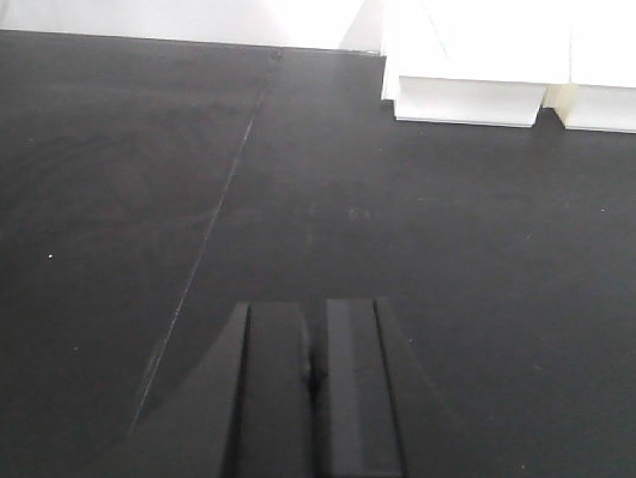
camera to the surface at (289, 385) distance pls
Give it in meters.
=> Approximately 0.089m
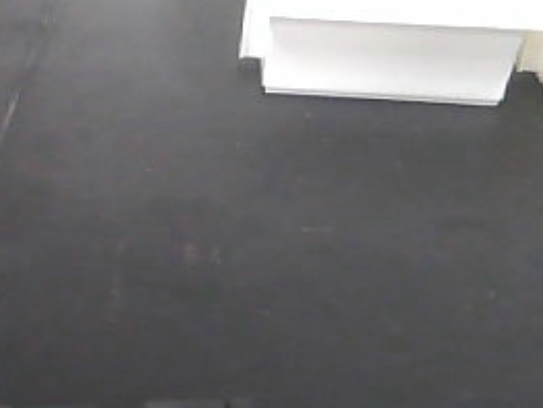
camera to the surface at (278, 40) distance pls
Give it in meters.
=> Approximately 0.554m
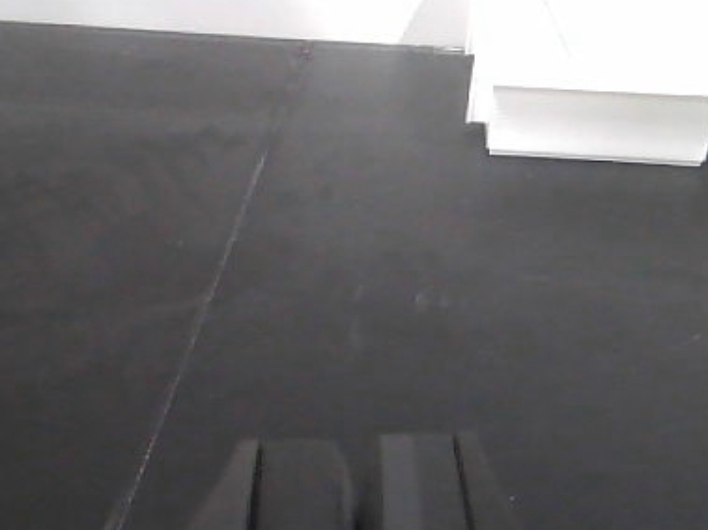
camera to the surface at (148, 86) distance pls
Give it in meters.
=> Approximately 0.655m
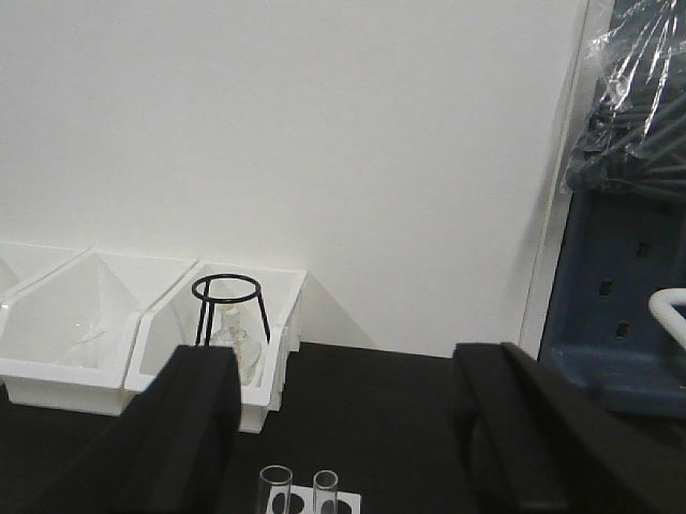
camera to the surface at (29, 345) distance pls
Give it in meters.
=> Approximately 0.623m
